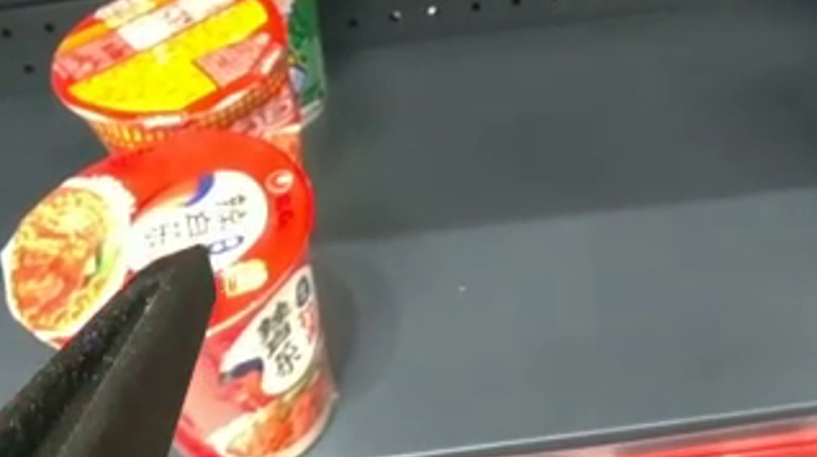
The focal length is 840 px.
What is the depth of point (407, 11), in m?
0.50
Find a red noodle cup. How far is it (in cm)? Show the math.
Position in the image: (173, 62)
Opposite edges: (52, 68), (289, 68)
Size in pixels = 289 - 52 = 237 px
True size: about 9.1 cm
Depth = focal length * true size / size in pixels = 840 * 9.1 / 237 = 32.3 cm
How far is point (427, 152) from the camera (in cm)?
45.0
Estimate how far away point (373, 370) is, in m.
0.36
